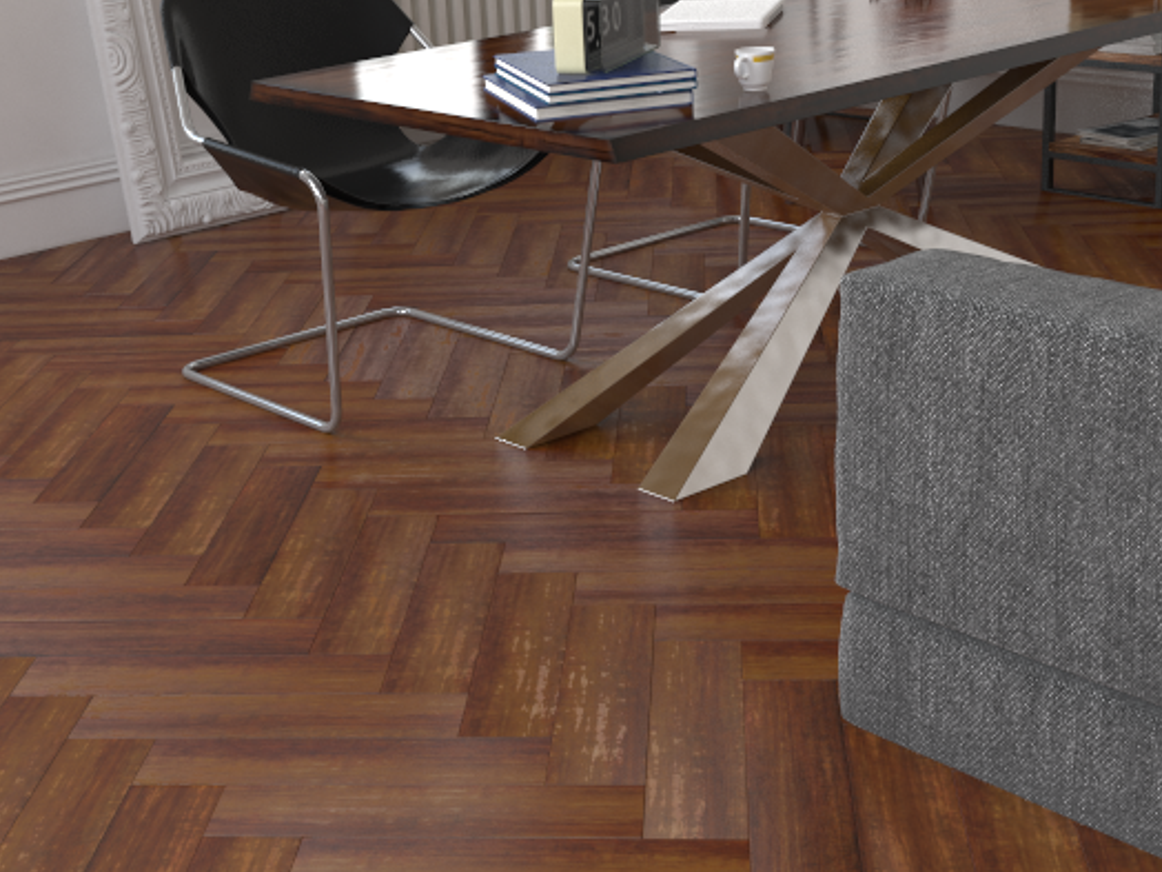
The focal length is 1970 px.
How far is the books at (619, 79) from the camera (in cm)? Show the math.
Edge pixels: (496, 71), (697, 71)
Real size ≈ 33.6 cm
Size in the image = 697 − 496 = 201 px
Depth = focal length × real size / size in the image = 1970 × 33.6 / 201 = 329.3 cm
